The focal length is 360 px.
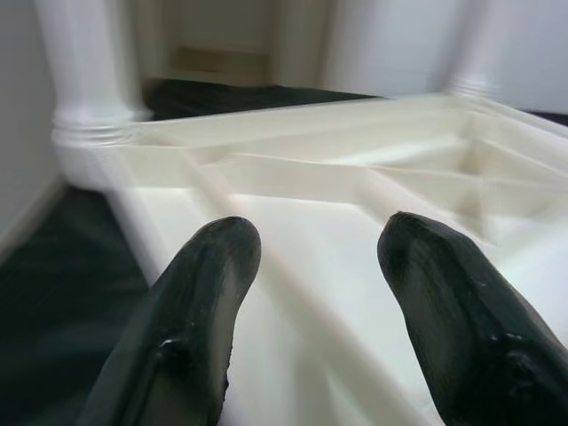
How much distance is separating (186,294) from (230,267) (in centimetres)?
1.5

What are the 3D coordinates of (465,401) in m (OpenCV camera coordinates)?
(0.030, 0.032, 0.060)

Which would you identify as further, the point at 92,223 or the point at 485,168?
the point at 485,168

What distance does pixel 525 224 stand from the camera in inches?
9.22

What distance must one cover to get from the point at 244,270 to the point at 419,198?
18.8 cm

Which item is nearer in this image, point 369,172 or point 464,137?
point 369,172

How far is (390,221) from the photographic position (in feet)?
0.318

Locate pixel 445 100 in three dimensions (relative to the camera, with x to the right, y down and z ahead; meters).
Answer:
(0.196, -0.138, 0.441)

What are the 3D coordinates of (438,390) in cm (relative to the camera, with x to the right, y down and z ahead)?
(2.8, 3.3, 6.6)

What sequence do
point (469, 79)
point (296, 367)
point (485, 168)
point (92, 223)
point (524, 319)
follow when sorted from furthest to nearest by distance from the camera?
point (469, 79) → point (485, 168) → point (92, 223) → point (296, 367) → point (524, 319)

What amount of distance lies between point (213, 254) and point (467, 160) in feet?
1.062

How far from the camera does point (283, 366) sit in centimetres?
13.3

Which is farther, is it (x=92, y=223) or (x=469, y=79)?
(x=469, y=79)

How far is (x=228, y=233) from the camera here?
0.282 ft

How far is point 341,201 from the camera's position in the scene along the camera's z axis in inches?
9.58

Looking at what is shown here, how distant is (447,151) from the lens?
35.0 cm

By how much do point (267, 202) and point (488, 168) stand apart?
21.4 cm

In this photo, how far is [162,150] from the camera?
0.229 m

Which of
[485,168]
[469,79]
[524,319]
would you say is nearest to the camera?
[524,319]

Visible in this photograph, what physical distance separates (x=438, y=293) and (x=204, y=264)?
45 mm

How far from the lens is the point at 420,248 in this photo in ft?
0.257

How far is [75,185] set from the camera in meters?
0.239

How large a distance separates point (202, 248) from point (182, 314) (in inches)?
0.71
